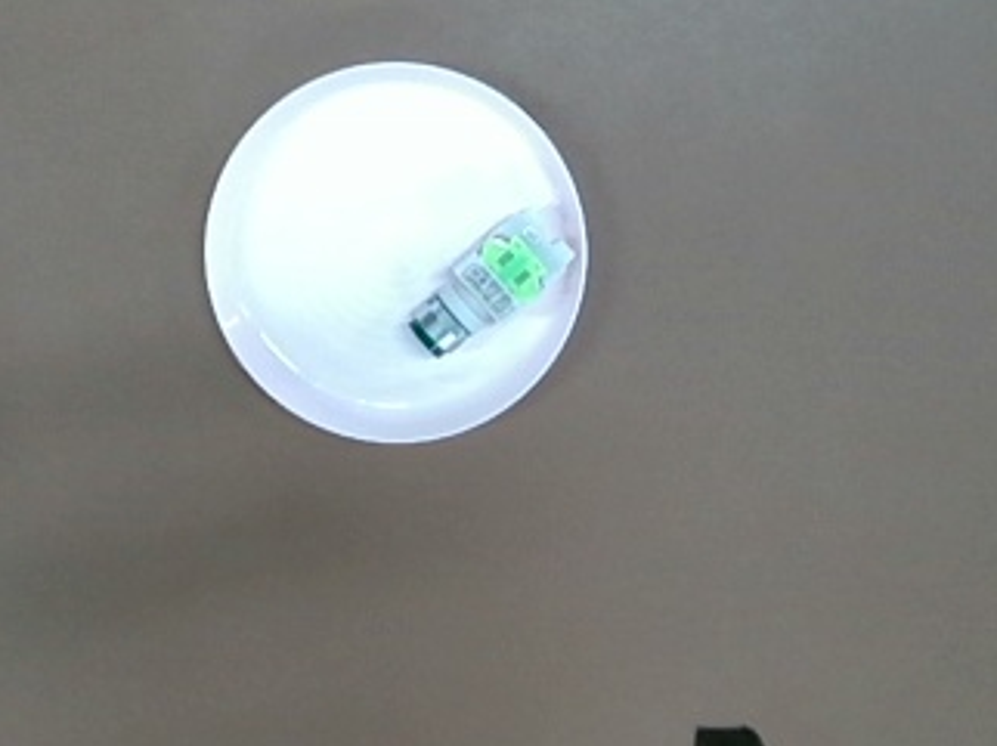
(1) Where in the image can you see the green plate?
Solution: I'd need a view that shows the green plate, and this one doesn't.
